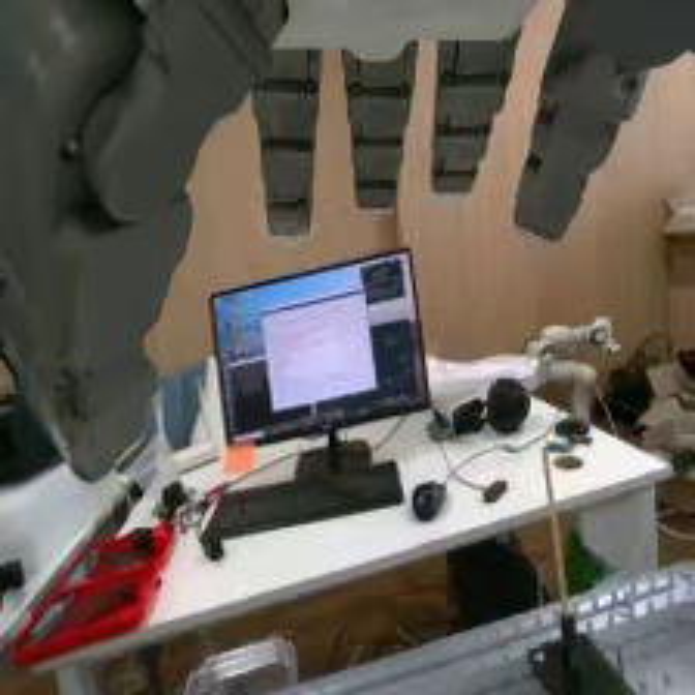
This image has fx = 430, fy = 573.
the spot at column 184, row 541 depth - 94 centimeters
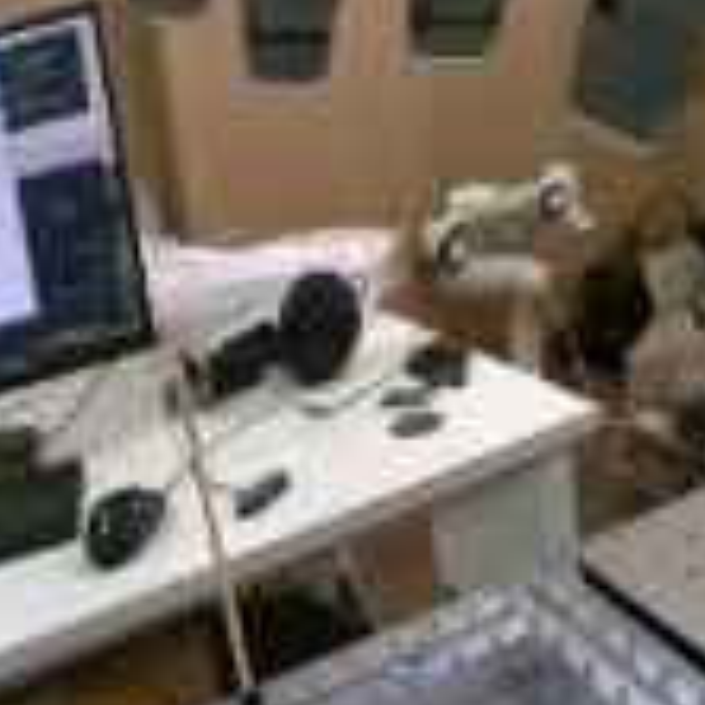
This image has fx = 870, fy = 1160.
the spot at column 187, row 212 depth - 259 centimeters
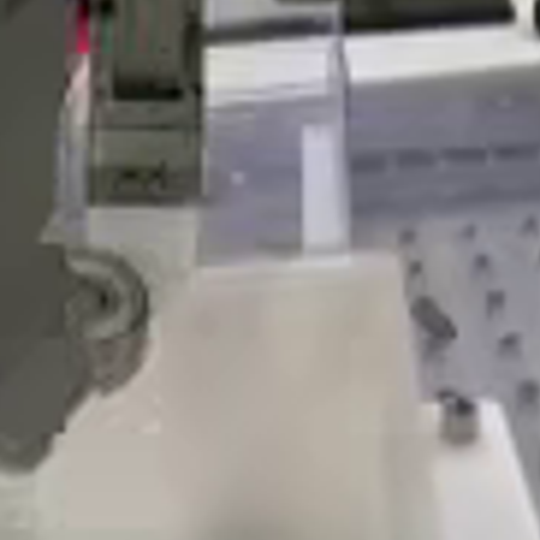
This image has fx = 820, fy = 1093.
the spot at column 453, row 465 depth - 21 centimeters
